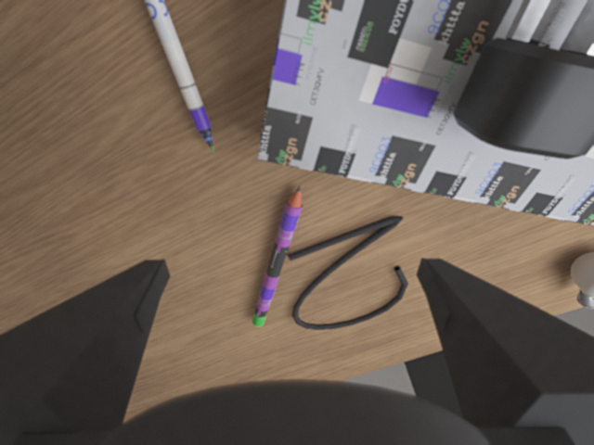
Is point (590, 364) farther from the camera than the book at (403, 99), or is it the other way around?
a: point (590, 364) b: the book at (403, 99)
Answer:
b
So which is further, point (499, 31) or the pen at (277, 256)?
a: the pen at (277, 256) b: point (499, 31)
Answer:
a
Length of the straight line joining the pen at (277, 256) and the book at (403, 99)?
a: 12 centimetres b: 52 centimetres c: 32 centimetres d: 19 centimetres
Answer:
a
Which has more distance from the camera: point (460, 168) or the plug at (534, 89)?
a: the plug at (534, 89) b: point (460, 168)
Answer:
b
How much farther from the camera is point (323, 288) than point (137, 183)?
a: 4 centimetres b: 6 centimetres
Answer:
b
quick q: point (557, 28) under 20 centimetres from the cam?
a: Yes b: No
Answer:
a
